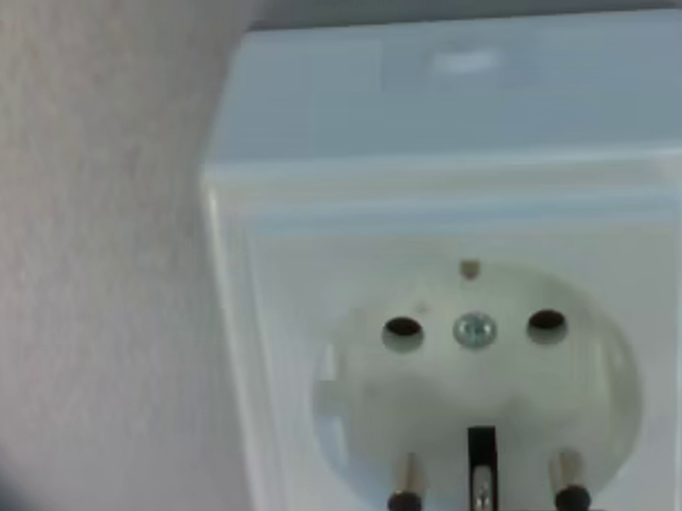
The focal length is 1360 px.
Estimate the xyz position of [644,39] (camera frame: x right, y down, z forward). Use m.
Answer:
(0.040, -0.029, 0.178)

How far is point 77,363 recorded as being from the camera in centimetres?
22.4

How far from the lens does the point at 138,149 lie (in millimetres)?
206

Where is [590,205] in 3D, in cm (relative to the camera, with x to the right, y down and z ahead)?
(2.8, -0.6, 15.1)

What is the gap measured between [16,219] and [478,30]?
77mm

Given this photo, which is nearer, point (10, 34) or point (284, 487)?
point (284, 487)

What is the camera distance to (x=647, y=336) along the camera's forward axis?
0.519 feet

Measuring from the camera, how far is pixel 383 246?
155 millimetres

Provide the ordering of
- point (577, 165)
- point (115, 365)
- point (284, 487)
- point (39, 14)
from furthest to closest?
point (115, 365) > point (39, 14) > point (284, 487) > point (577, 165)

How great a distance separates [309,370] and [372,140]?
0.096ft

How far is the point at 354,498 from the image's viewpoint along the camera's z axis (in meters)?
0.173

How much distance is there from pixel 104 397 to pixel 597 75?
10.2 centimetres

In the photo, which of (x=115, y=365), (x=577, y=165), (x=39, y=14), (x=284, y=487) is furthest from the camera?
(x=115, y=365)

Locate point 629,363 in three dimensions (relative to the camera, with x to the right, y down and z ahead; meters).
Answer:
(0.035, 0.013, 0.162)

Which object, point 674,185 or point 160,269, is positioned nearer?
point 674,185

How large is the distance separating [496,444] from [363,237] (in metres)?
0.044

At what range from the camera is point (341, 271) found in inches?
6.19

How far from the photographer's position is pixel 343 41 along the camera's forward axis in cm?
18.7

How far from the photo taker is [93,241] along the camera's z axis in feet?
0.700

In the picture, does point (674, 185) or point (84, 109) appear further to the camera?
point (84, 109)

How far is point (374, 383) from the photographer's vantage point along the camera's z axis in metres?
0.178

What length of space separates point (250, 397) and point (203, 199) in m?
0.026

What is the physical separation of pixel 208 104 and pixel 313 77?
1.17 inches
